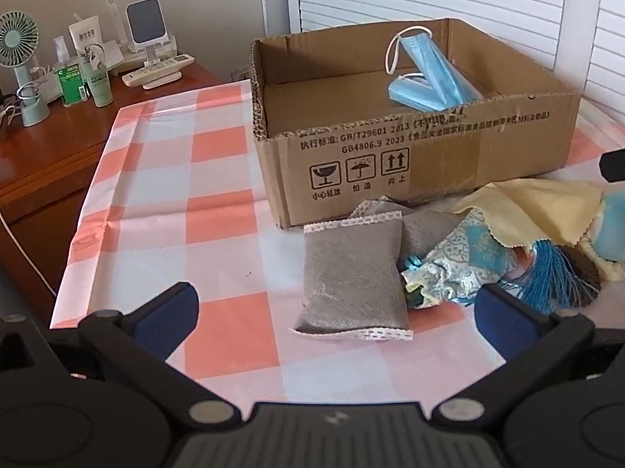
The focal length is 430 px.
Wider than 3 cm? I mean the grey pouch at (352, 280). yes
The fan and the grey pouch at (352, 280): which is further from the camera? the fan
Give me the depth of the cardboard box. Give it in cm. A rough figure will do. 26 cm
